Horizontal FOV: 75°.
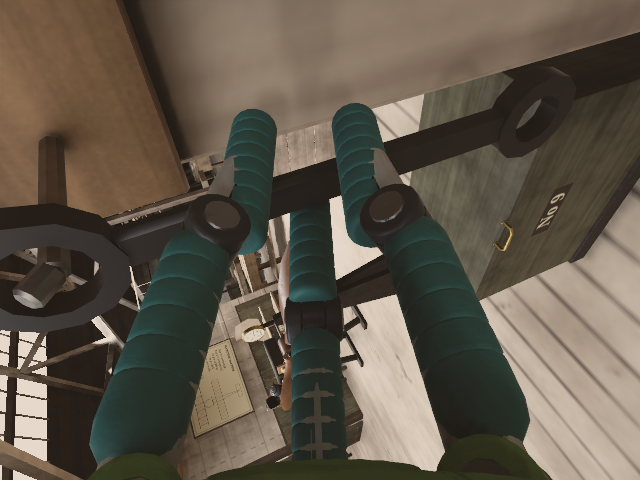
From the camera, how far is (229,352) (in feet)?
24.176

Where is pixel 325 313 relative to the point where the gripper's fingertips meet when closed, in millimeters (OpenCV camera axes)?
(6, 42, -12)

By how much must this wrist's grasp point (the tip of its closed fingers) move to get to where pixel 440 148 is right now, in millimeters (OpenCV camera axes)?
(45, -9, 12)

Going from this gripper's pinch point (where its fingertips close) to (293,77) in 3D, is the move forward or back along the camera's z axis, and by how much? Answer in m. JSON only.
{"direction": "forward", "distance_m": 0.059}

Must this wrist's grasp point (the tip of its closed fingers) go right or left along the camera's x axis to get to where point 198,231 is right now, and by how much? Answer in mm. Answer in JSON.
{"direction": "left", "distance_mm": 21}

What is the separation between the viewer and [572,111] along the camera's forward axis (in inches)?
37.10

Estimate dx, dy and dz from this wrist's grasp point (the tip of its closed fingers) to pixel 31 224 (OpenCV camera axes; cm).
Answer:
(-6.3, 1.8, -3.2)

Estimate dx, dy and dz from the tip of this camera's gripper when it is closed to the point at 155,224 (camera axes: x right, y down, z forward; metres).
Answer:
(-0.041, 0.017, -0.016)

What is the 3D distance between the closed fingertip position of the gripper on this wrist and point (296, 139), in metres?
3.358

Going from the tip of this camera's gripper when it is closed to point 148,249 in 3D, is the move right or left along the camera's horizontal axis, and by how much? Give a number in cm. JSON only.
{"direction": "left", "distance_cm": 4.4}

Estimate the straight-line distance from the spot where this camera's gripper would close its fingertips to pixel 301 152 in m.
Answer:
3.449

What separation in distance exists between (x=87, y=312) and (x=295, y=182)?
0.072 metres

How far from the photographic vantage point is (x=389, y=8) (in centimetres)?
18.3

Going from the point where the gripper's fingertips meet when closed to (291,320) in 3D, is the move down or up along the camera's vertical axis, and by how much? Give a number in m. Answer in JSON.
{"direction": "down", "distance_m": 0.044}

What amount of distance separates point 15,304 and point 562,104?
0.614 feet

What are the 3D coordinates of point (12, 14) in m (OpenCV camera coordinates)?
(-0.088, -0.065, 0.119)

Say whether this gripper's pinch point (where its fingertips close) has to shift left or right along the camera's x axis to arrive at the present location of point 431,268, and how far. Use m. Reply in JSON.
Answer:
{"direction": "right", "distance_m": 0.024}

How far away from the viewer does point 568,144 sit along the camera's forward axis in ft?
3.386

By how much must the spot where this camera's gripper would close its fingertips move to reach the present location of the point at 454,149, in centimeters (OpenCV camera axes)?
(5.1, -1.0, 1.5)
